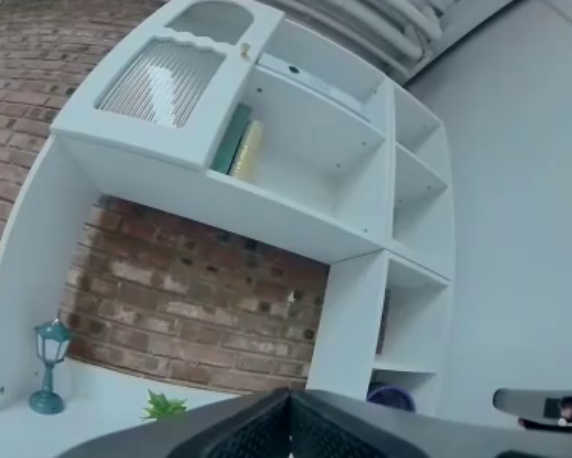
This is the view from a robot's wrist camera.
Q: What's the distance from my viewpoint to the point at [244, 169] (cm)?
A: 53.4 centimetres
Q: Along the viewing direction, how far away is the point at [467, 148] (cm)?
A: 90.3 centimetres
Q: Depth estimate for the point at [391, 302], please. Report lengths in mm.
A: 758 millimetres
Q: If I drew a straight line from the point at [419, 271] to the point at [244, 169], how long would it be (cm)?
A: 50.5 centimetres
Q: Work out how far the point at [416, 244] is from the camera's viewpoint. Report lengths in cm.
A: 76.0 centimetres
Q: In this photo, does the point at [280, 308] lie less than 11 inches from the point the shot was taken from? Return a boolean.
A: false
